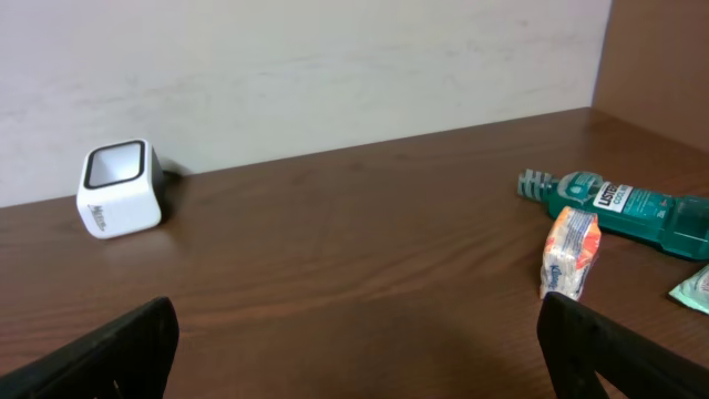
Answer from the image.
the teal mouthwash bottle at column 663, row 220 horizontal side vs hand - Right.
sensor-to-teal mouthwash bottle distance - 325 mm.
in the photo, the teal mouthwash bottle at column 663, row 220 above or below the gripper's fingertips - Above.
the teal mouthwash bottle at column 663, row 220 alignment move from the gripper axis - Right 283 mm and down 82 mm.
